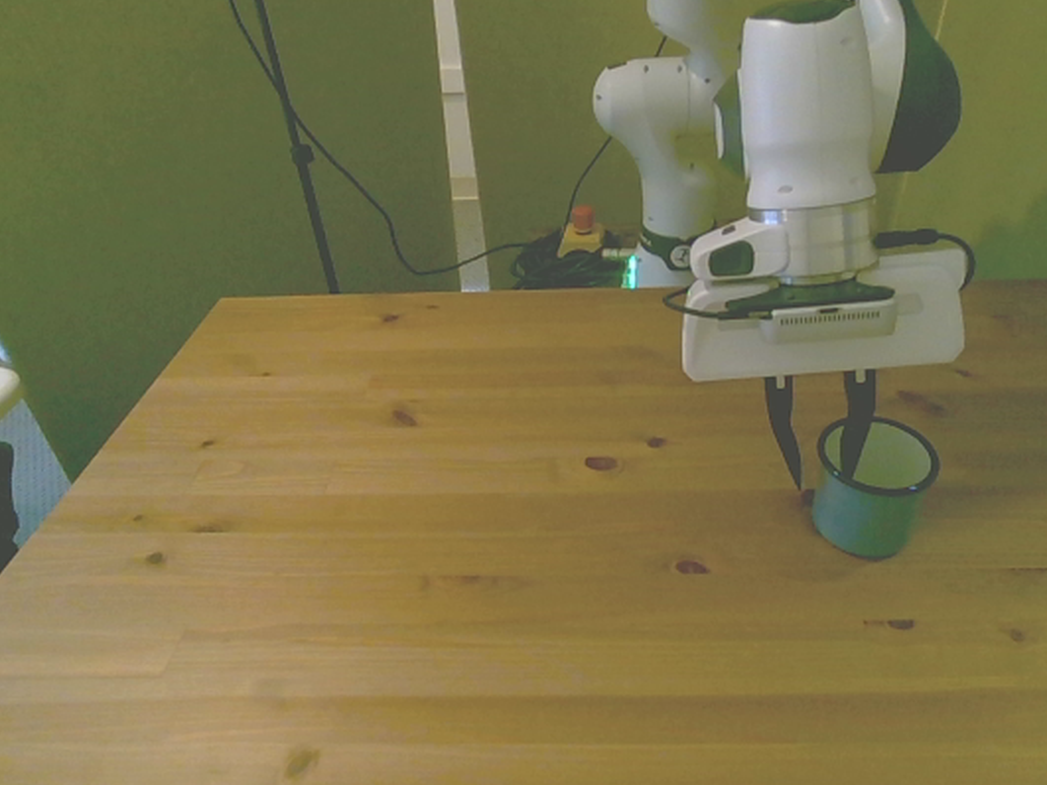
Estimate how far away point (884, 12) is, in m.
0.60
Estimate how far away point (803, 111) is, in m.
0.49
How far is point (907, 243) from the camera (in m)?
0.55
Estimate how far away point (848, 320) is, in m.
0.56
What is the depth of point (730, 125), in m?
0.57
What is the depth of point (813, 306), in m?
0.56
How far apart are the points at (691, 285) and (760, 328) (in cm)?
5.9
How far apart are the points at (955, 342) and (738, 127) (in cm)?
21.6
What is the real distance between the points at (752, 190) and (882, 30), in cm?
19.1
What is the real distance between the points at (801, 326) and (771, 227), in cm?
8.0
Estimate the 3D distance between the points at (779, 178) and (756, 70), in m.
0.07
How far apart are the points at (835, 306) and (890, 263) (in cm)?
4.7
